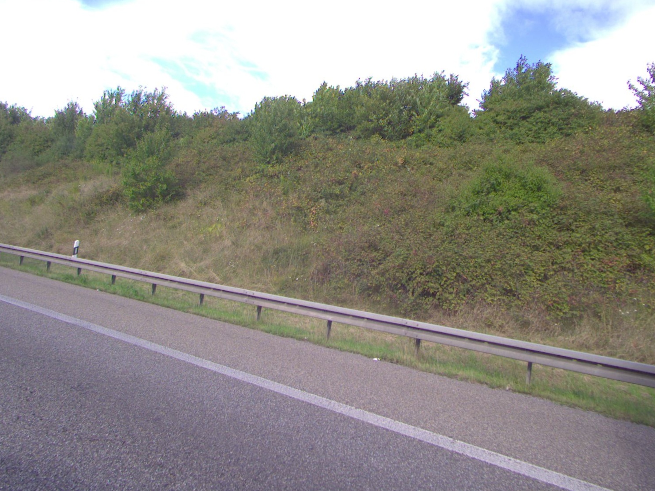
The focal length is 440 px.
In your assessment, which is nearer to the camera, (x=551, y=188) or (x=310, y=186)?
(x=551, y=188)

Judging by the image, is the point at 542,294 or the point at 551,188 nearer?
the point at 542,294

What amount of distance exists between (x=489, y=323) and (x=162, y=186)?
1950cm

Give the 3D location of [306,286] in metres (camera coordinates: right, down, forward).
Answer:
(-0.69, 1.28, 14.22)

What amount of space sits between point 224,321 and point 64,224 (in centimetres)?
2032

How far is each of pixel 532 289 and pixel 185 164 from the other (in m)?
22.4

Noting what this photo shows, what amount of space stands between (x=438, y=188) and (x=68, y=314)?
13.7m

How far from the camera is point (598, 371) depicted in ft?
21.4

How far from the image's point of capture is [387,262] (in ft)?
41.9

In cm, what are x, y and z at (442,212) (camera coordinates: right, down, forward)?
(392, -109, 1495)

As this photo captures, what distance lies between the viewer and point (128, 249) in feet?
65.4

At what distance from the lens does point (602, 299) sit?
10.3m

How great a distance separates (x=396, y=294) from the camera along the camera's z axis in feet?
40.6

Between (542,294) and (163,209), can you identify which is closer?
(542,294)

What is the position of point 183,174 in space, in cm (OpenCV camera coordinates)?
(-919, -433, 2813)

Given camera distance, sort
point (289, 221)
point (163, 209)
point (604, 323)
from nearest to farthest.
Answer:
1. point (604, 323)
2. point (289, 221)
3. point (163, 209)

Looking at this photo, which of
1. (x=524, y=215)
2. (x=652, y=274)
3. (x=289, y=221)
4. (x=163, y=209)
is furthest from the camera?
(x=163, y=209)

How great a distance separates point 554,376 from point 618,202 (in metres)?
8.07

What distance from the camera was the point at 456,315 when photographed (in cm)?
1161

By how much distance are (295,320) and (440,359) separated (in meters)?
4.66

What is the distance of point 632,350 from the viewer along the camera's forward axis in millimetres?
9363

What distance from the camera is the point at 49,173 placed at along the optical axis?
1460 inches

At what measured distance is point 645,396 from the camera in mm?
8110
